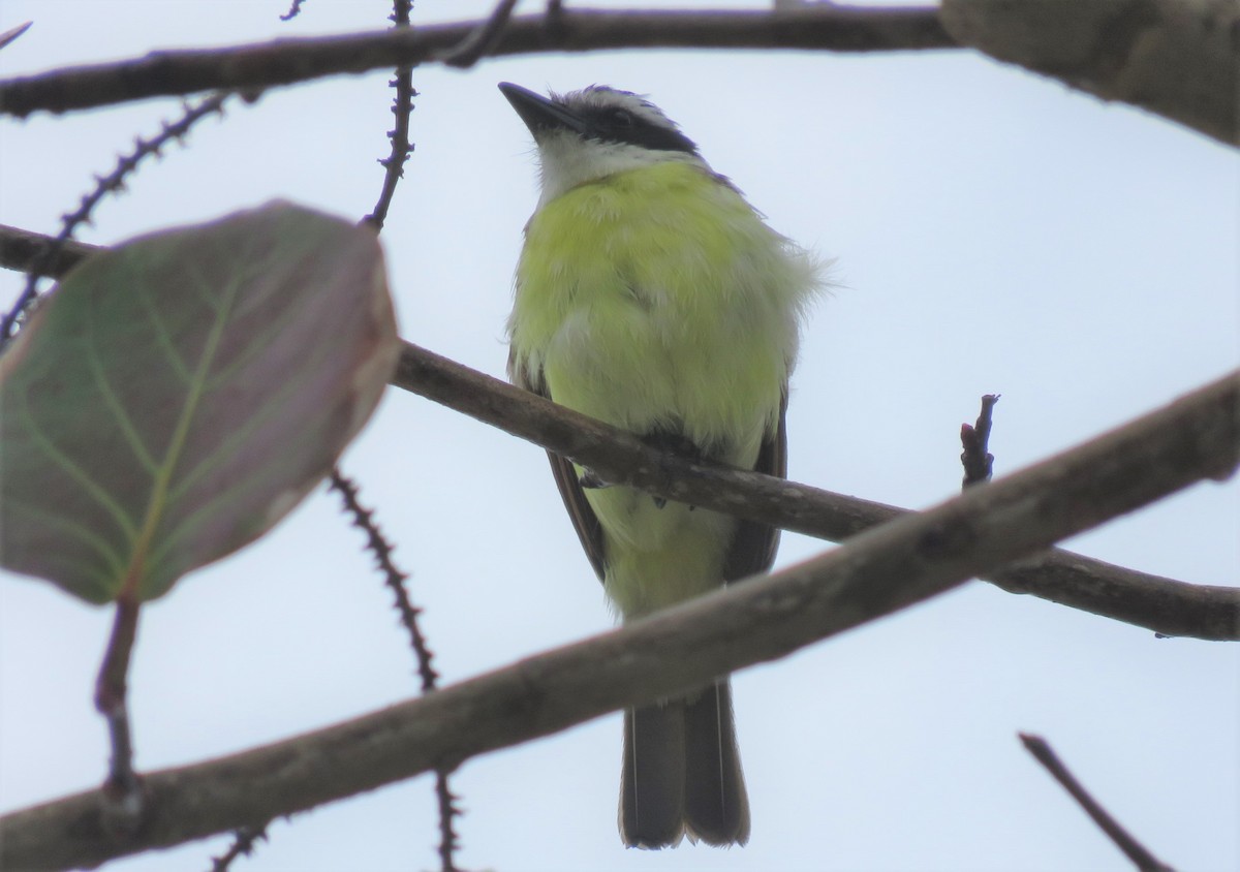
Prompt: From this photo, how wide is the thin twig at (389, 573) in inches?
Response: The real-world width of the thin twig at (389, 573) is close to 0.2 in.

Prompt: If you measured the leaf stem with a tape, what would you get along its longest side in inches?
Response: In real life, the leaf stem is about 2.0 in long.

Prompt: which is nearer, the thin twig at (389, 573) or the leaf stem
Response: The thin twig at (389, 573) and the leaf stem differ in depth, and the closer of them is the leaf stem.

